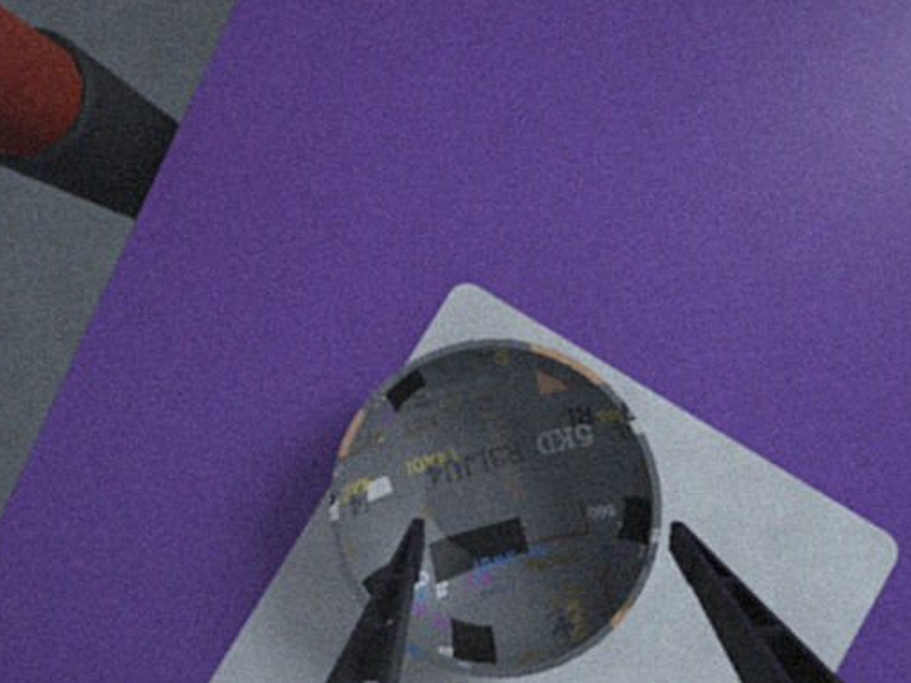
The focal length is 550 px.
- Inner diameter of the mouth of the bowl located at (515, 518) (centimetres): 15.8
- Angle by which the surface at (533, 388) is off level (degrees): 36
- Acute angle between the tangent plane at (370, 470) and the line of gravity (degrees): 41
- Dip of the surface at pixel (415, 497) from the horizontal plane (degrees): 27
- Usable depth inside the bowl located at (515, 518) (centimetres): 4.5
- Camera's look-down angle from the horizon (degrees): 85
